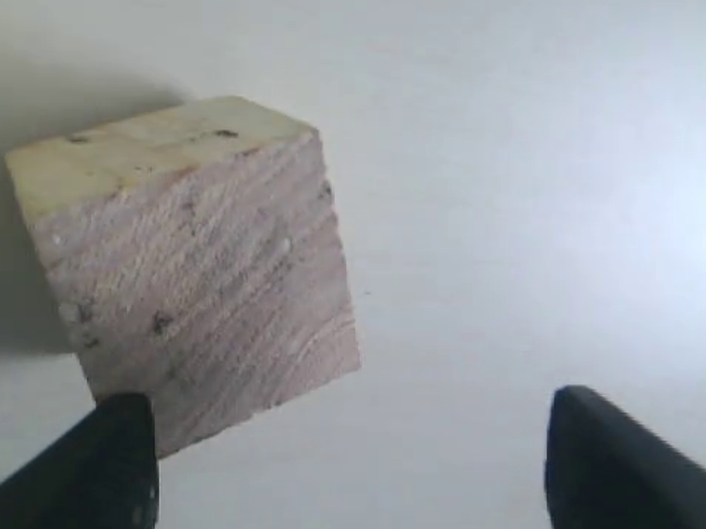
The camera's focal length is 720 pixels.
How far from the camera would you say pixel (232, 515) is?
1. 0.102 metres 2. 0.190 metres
2.
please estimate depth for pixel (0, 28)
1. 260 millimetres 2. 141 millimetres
2.
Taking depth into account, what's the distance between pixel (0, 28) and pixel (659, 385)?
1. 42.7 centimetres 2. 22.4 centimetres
2.
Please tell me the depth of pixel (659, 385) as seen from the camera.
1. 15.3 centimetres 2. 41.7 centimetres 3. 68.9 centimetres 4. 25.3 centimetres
4.
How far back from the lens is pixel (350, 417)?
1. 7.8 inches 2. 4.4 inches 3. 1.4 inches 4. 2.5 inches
1.
